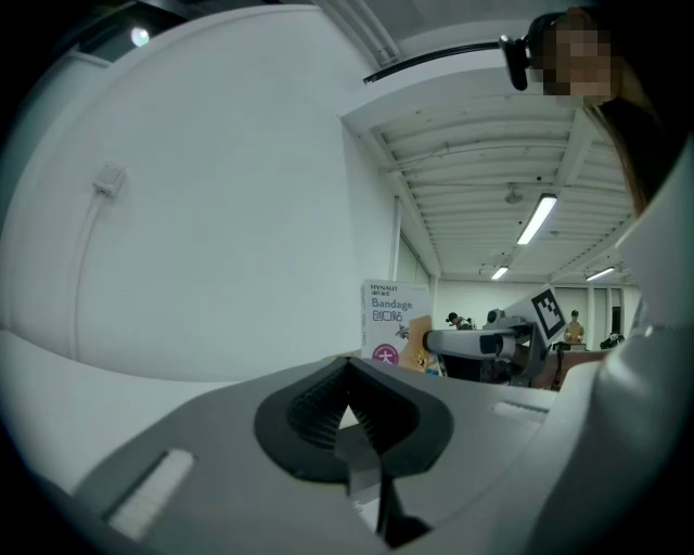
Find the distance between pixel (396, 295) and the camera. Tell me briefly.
18.3 cm, roughly.
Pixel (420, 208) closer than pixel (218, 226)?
Nope
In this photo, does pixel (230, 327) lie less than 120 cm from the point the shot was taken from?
Yep
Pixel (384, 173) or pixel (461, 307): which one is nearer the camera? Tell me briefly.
That would be pixel (384, 173).
